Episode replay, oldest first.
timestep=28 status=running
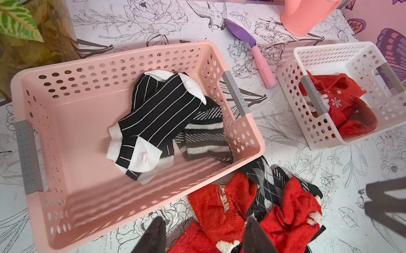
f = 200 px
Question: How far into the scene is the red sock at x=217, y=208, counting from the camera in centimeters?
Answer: Roughly 28.7cm.

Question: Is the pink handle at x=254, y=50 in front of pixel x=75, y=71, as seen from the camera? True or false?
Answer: False.

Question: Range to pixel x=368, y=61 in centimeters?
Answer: Roughly 52.3cm.

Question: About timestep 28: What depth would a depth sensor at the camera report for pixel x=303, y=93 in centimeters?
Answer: Roughly 41.1cm.

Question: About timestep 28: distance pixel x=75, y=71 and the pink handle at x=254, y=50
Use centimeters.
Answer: Roughly 36.5cm.

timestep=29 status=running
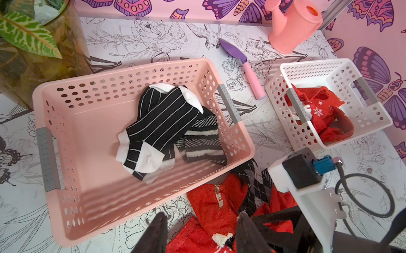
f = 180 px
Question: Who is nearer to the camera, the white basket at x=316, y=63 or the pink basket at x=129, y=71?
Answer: The pink basket.

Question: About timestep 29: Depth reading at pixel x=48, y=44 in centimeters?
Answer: Roughly 15.7cm.

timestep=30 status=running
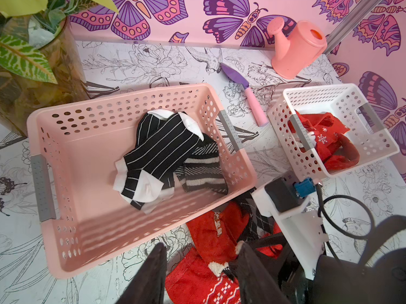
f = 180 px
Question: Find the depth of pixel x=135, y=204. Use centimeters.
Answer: Roughly 31.3cm.

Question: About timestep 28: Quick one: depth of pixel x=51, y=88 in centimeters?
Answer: Roughly 28.8cm.

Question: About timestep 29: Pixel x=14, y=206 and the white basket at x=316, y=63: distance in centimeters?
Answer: Roughly 67.9cm.

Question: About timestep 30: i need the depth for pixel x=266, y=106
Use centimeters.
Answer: Roughly 50.9cm.

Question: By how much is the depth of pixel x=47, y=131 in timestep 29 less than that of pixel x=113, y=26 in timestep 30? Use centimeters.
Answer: 20.7cm.

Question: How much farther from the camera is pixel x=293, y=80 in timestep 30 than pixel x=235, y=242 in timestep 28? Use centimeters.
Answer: 32.2cm.

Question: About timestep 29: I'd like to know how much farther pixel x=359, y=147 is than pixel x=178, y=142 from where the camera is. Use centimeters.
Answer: Roughly 16.2cm.

